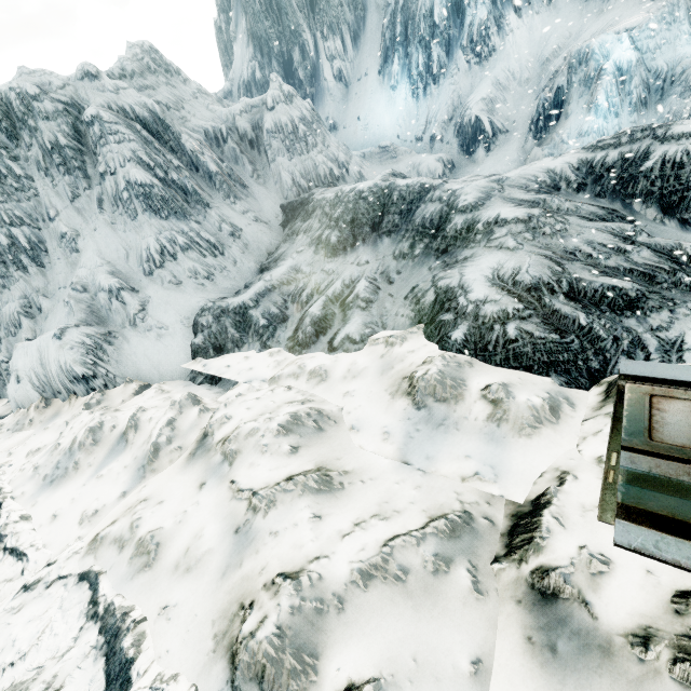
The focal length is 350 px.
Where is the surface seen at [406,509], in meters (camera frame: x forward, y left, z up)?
(5.37, -0.95, -2.54)

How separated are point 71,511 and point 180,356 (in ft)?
19.1

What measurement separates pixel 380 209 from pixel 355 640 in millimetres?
12035

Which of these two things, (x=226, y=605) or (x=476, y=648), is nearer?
(x=476, y=648)

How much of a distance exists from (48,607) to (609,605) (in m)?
8.30

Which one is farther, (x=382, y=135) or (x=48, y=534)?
(x=382, y=135)

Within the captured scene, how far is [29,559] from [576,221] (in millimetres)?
14270

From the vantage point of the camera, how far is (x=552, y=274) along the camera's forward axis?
7.75 meters

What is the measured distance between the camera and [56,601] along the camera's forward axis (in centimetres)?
591

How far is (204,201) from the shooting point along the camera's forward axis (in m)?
15.8

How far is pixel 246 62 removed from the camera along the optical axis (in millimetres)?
29922

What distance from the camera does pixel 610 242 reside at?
8.03 metres

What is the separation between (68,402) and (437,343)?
12642mm

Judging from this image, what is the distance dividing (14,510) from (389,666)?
30.6ft

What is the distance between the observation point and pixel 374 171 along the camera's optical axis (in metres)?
20.7

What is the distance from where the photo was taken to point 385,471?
625 cm

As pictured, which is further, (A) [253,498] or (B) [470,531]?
(A) [253,498]

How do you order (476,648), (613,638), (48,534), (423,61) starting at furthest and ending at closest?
1. (423,61)
2. (48,534)
3. (476,648)
4. (613,638)

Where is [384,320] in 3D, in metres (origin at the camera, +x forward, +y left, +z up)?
(9.99, -1.14, 0.73)

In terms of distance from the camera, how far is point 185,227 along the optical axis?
48.9 ft

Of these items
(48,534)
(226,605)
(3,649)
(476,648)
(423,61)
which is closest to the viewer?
(476,648)

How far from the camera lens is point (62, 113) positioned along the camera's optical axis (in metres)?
14.6

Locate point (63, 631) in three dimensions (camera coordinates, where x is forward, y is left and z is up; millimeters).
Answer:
(5453, 4456, -4507)
